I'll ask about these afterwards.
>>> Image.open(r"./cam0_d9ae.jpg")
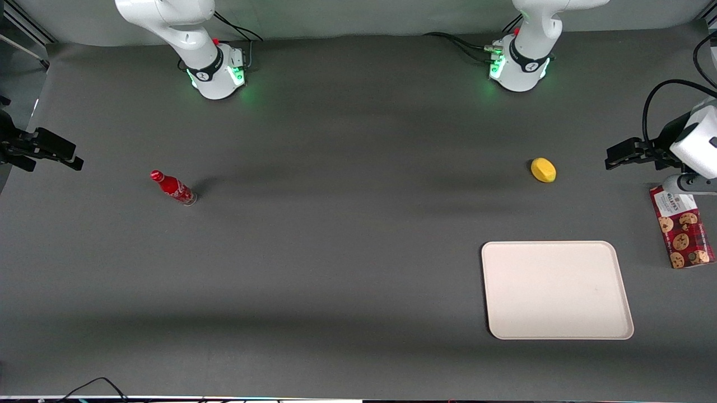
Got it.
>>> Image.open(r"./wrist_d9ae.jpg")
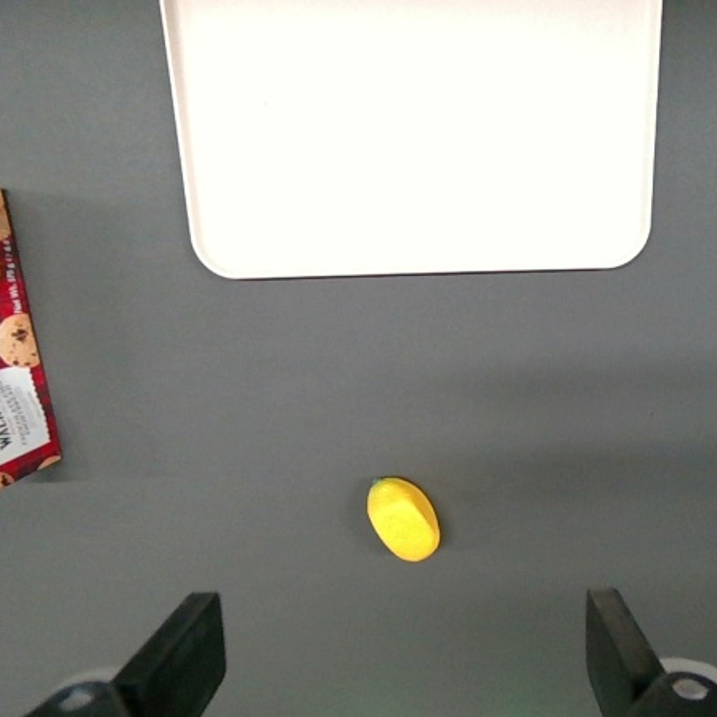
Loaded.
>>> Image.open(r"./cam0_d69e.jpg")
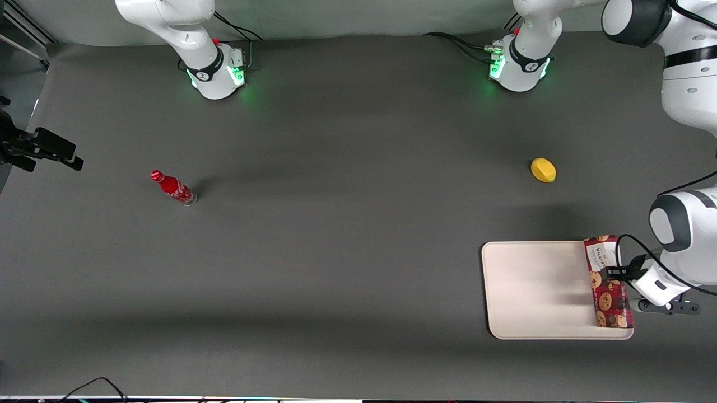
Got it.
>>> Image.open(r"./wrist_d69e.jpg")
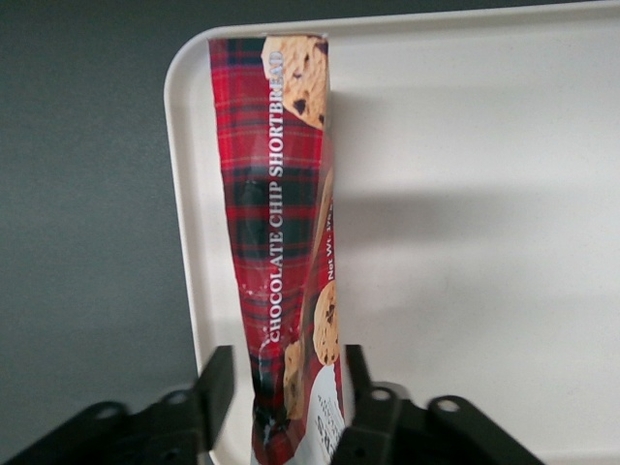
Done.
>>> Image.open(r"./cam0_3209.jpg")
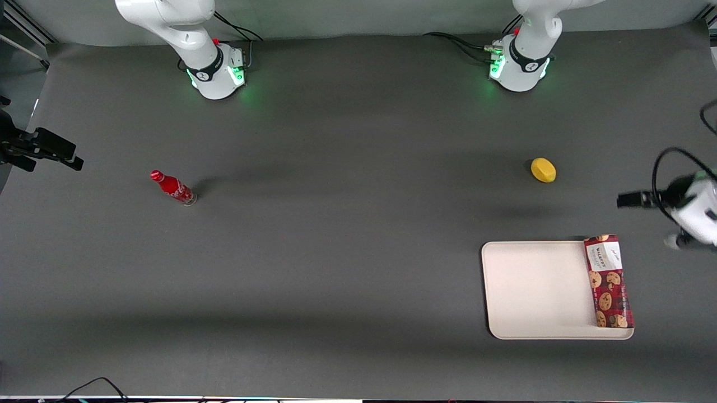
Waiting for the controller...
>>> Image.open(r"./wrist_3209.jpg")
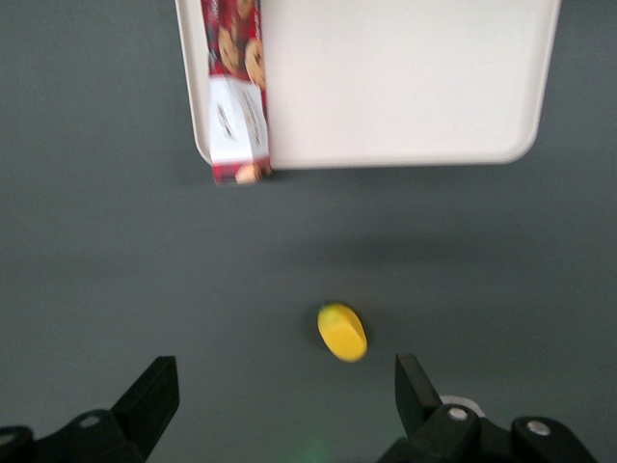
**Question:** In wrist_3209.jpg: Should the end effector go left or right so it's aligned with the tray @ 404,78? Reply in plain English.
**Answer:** right

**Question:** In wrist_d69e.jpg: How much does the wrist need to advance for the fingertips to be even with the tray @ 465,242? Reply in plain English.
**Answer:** Around 3.6 centimeters to go.

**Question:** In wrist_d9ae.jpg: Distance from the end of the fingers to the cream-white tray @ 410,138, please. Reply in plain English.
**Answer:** Around 41.9 centimeters, I'd say.

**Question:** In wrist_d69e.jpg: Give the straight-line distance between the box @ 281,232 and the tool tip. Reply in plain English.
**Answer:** 8.2 centimeters away.

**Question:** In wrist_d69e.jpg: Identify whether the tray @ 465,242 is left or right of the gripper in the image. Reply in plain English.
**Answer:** Right, I think.

